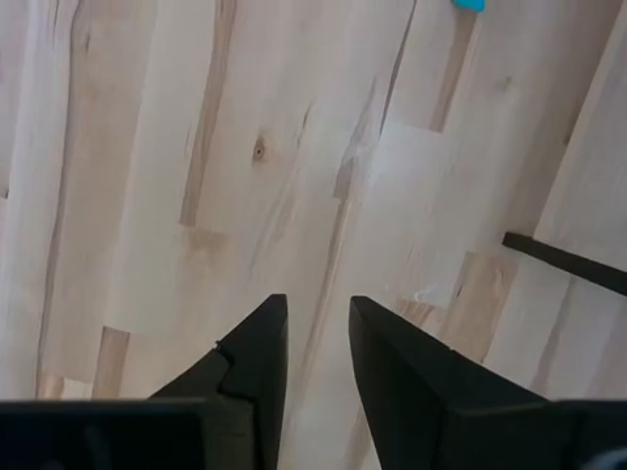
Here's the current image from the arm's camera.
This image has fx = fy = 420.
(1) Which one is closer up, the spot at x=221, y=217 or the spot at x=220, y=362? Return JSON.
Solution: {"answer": "spot at x=220, y=362"}
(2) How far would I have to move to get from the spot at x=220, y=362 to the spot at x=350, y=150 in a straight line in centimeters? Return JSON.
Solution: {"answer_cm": 26.8}
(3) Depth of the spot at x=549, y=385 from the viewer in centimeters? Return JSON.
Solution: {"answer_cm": 36.1}
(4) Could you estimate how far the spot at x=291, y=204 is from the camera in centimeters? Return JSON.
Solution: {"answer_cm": 32.3}
